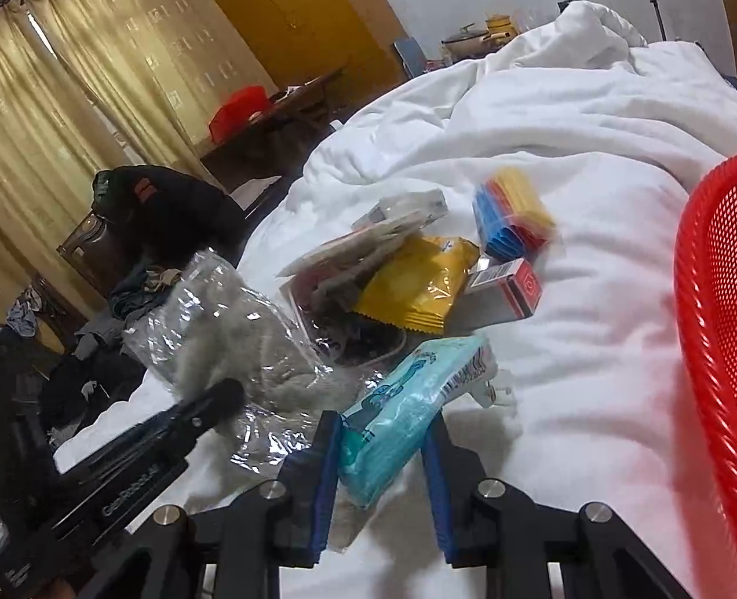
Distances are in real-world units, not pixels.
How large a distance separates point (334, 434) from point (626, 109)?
51.9 centimetres

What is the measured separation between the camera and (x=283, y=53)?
1.98m

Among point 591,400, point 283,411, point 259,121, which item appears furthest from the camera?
point 259,121

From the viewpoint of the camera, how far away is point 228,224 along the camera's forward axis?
4.220ft

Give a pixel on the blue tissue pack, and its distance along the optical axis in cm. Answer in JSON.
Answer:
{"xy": [407, 402], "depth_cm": 10.5}

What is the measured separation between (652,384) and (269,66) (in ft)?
9.03

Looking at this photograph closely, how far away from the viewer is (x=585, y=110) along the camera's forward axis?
380 millimetres

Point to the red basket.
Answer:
(732,308)

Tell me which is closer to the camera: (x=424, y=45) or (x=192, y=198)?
(x=192, y=198)

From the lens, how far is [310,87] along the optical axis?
1.69m

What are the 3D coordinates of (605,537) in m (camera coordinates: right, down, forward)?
(0.049, 0.048, 0.048)

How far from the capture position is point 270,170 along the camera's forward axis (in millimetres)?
2188

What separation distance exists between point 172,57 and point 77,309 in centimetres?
159.5

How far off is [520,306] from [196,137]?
7.189 feet

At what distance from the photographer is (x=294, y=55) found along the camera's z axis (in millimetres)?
1968

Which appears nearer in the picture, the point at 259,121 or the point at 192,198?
the point at 192,198

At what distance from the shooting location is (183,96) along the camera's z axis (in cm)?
170.9

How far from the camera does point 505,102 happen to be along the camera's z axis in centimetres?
48.3

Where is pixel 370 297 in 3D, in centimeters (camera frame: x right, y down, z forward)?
(0.1, -0.1, 22.1)
